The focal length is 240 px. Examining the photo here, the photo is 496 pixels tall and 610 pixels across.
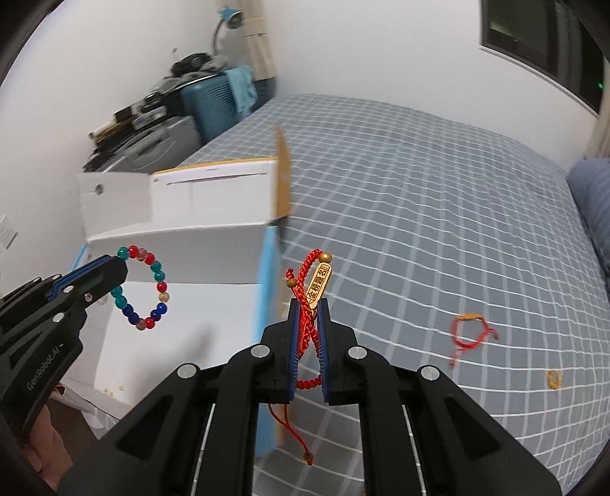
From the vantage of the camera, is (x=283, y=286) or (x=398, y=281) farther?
(x=398, y=281)

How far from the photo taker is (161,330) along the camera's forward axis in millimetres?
287

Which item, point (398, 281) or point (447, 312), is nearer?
point (447, 312)

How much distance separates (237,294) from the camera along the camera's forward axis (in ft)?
1.081

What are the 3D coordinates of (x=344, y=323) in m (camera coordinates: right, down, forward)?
(0.043, 0.097, 0.296)

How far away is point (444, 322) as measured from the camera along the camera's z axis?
28.4cm

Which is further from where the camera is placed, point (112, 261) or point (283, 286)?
point (283, 286)

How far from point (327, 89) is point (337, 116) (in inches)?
10.85

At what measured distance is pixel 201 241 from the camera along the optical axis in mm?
270

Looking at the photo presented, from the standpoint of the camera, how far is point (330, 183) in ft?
1.768

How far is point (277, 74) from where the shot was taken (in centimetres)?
95.0

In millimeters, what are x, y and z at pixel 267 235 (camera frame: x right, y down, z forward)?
(-46, -14, 245)

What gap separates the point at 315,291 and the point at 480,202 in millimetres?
581

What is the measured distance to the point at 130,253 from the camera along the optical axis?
0.421 feet

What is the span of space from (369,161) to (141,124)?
0.818 m

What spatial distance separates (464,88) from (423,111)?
23.1cm

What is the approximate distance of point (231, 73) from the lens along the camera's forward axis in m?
0.763

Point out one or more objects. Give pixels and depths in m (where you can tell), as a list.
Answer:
- box [183, 248]: 0.278 m
- small yellow bead ring [554, 380]
- grey checked bedspread [419, 191]: 0.509 m
- gold tag [318, 284]: 0.129 m
